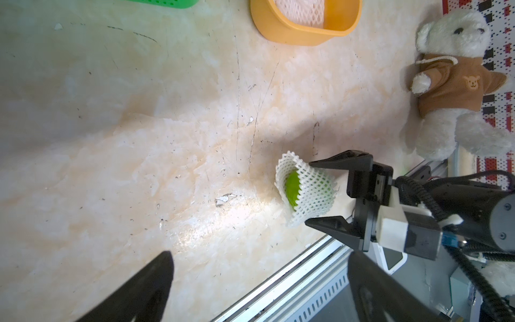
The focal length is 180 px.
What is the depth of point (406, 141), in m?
0.449
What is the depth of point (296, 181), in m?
0.249
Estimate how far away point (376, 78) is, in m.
0.387
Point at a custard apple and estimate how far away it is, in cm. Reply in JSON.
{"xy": [292, 189], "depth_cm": 25.1}
